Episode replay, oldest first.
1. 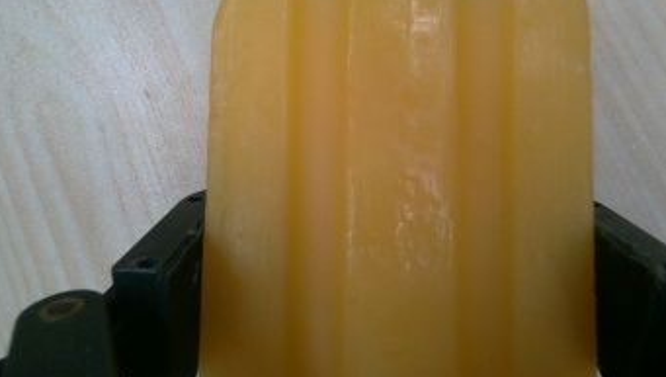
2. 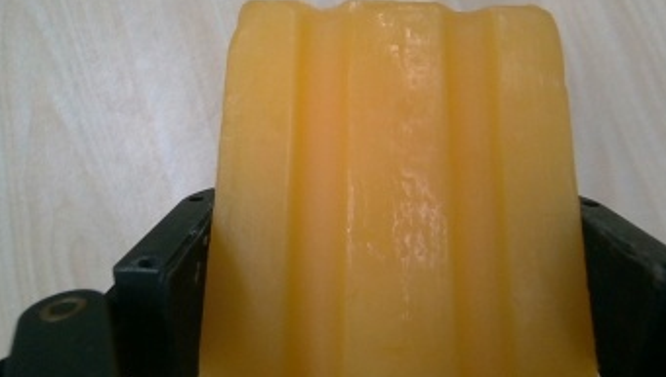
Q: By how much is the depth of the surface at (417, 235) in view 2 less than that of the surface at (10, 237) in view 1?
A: 1.4 inches
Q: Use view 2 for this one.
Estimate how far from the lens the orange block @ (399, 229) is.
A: about 2.9 inches
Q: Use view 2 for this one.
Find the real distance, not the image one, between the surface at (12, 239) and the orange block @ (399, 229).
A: about 5.8 inches
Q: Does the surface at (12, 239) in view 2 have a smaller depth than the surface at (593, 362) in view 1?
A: no
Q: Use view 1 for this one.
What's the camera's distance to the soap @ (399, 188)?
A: about 2.7 inches
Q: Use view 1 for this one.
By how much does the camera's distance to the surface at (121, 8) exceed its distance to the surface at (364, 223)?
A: about 1.7 inches
